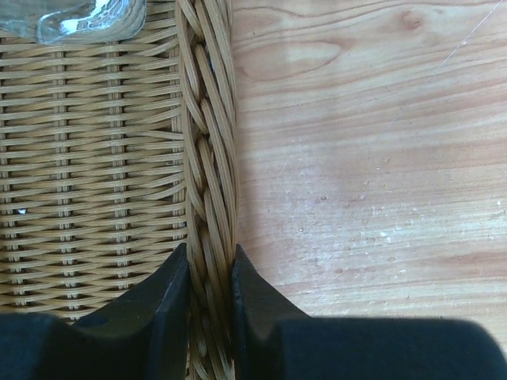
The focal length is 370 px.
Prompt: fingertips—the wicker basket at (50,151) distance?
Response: 0.089 meters.

